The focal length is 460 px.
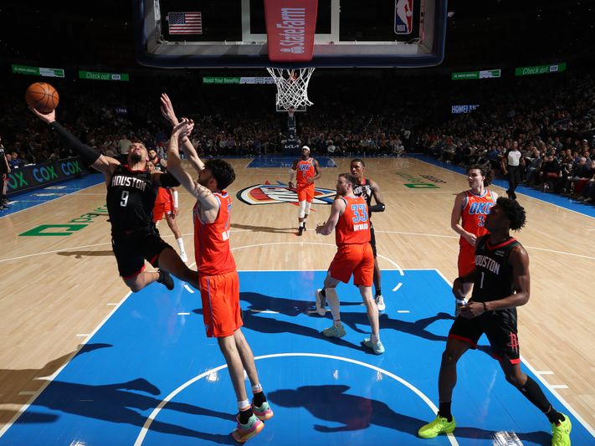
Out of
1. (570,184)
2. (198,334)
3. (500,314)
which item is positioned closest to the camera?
(500,314)

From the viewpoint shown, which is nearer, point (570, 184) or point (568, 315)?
point (568, 315)

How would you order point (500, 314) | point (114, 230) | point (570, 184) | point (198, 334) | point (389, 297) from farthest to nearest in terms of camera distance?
point (570, 184) > point (389, 297) > point (198, 334) > point (114, 230) > point (500, 314)

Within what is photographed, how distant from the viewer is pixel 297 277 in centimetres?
712

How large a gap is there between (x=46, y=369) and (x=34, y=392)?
41 centimetres

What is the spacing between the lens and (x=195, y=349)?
4848mm

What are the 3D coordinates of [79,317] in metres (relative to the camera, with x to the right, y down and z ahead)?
(-2.71, 1.18, 5.68)

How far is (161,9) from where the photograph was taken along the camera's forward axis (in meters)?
7.28

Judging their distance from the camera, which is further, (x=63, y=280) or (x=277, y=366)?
(x=63, y=280)

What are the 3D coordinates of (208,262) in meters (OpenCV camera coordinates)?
(-0.69, 0.31, 3.57)

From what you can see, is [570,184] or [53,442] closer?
[53,442]

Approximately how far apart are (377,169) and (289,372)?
708 inches

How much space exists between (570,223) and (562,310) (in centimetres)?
569

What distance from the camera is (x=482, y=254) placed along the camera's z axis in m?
3.43

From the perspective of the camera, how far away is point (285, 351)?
4796mm

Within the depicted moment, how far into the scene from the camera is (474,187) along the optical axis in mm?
5114

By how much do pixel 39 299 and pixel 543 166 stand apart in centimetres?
1528

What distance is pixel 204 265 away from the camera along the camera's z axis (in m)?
3.57

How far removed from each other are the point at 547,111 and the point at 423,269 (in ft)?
73.2

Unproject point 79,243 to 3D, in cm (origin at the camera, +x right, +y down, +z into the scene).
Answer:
(-434, 42, 905)

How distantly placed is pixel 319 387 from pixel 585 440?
2.10 metres

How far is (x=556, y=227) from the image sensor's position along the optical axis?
1027 cm

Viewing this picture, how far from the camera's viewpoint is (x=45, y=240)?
931 centimetres
